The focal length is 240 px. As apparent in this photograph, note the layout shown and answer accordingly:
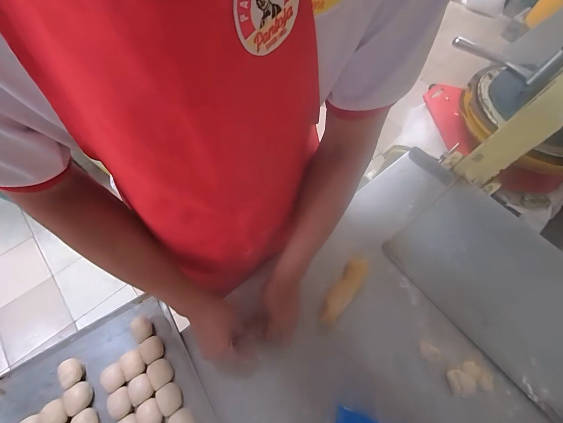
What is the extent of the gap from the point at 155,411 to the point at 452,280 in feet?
2.166

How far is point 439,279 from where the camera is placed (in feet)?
1.853

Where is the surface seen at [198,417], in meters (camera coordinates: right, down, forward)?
(-0.149, 0.370, 0.440)

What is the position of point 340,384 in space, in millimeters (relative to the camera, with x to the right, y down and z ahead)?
(117, 342, 484)

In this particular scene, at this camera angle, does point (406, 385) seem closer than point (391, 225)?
Yes

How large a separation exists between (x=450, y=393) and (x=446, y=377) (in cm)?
2.7

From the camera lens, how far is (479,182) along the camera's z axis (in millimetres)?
672

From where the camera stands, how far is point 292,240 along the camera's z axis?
1.394 ft

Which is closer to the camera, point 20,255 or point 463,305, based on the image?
point 463,305

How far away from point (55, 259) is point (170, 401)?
4.549 ft

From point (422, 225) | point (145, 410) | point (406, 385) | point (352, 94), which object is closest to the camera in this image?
point (352, 94)

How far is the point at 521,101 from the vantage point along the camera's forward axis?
2.146 ft

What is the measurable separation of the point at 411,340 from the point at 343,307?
15.6cm

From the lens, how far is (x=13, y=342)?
1183 mm

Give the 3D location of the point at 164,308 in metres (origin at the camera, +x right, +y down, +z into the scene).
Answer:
(-0.245, 0.202, 0.512)

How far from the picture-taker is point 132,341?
0.475m

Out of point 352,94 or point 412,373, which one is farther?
point 412,373

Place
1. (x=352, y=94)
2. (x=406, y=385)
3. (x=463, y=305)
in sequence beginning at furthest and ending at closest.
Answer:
(x=463, y=305)
(x=406, y=385)
(x=352, y=94)

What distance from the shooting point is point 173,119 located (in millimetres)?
168

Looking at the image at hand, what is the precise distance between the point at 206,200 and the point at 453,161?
71.7 centimetres

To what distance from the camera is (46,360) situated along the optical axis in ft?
1.537

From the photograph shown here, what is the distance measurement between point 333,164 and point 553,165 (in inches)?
26.88

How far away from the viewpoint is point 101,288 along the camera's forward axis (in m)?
1.330
